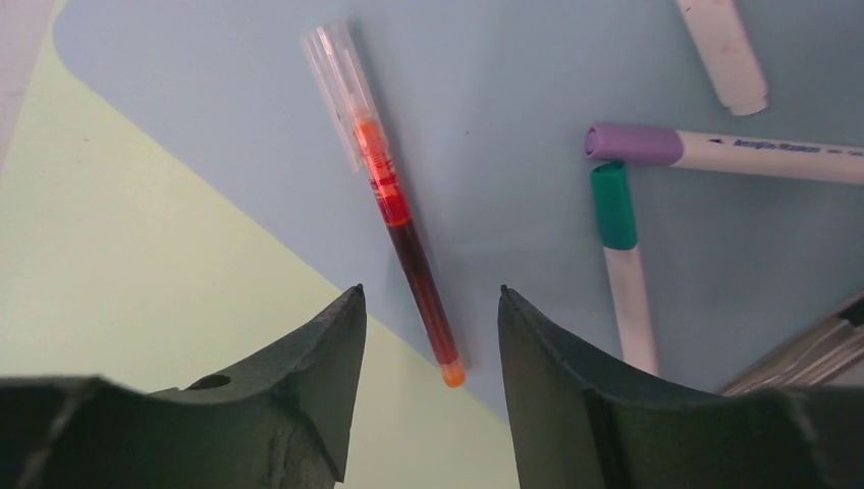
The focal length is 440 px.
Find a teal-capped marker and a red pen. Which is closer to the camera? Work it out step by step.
Teal-capped marker: pixel (613, 204), depth ≈ 15.5 cm
Red pen: pixel (328, 45), depth ≈ 13.4 cm
Compare the depths: 13.4 < 15.5
Closer to the camera: red pen
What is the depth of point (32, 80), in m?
0.14
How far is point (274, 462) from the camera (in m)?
0.06
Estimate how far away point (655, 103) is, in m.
0.15
